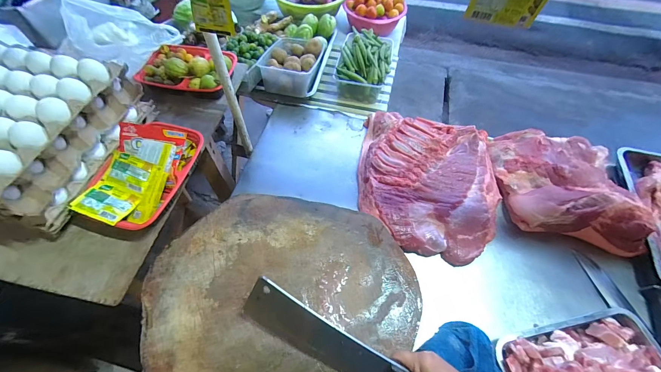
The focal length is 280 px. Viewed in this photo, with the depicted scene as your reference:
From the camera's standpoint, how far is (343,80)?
33.90 inches

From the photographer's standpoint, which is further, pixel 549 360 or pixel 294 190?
pixel 294 190

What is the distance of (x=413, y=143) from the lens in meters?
0.74

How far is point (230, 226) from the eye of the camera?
551 mm

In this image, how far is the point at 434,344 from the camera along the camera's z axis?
0.52 meters

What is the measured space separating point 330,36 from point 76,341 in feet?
4.20

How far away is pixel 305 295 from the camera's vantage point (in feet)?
1.62

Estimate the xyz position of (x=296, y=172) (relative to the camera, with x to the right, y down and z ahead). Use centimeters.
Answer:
(-8.9, -3.6, 74.5)

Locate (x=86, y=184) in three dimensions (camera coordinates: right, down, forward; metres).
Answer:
(-0.423, -0.002, 0.490)

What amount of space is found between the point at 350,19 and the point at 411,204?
818 millimetres

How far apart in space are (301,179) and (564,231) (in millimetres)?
630

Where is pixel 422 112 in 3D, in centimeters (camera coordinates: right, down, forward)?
(59.1, -47.0, 182.3)

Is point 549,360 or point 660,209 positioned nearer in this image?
point 549,360

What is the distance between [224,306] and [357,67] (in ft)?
2.37

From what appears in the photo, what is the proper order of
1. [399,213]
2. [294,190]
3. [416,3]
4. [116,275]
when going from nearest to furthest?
[116,275]
[399,213]
[294,190]
[416,3]

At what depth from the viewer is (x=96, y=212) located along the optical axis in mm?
460

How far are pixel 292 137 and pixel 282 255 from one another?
37.8 cm

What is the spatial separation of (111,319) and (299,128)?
919mm

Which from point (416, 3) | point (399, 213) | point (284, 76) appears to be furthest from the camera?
point (416, 3)

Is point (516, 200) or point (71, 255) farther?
point (516, 200)

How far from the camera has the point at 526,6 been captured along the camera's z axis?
37.2 cm

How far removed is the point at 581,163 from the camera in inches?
27.36

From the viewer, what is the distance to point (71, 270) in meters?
0.46
